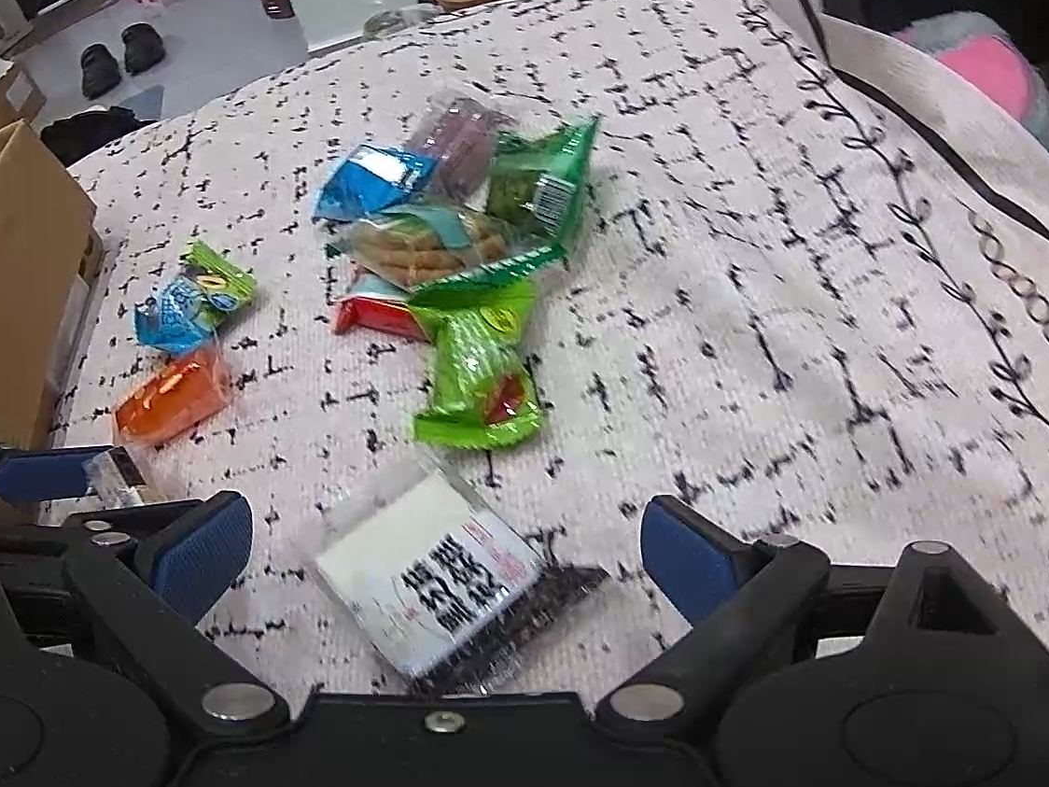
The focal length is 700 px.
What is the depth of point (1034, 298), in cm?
18.0
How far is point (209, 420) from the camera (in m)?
0.274
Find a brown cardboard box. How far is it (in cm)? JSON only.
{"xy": [2, 104], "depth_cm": 159.2}
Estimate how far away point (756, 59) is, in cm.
29.5
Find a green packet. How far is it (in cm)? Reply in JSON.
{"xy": [483, 402], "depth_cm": 21.8}
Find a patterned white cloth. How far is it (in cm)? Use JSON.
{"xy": [795, 330], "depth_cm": 19.6}
